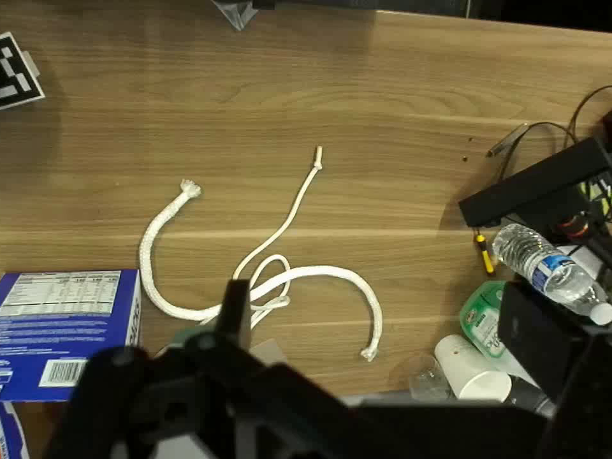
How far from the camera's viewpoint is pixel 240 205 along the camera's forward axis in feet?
2.023

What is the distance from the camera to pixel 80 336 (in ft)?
1.605

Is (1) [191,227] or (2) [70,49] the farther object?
(1) [191,227]

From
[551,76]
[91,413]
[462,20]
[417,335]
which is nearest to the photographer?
[91,413]

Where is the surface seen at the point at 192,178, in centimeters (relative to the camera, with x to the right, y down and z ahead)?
(-14.4, -6.5, 58.7)

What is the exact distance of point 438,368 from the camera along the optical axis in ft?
2.699

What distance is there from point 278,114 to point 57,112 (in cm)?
25.3

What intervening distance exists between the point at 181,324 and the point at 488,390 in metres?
0.476

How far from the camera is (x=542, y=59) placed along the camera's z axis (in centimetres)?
62.4

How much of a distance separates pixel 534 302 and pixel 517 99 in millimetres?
580

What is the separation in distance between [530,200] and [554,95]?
0.545 feet

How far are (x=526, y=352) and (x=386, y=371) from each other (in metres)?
0.708

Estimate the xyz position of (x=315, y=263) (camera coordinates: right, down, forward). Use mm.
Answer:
(13, 50, 684)

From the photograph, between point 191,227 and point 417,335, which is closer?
point 191,227

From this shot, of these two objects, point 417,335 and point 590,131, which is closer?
point 590,131

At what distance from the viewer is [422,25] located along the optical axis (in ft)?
1.868

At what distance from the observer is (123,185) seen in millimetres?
570

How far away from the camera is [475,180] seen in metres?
0.684

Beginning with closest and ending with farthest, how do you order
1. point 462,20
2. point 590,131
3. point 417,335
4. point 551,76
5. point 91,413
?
point 91,413
point 462,20
point 551,76
point 590,131
point 417,335

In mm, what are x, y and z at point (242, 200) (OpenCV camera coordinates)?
(-84, -38, 615)

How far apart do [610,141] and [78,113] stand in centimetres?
69.2

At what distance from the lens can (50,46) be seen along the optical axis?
0.491 meters

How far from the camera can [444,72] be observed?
602mm
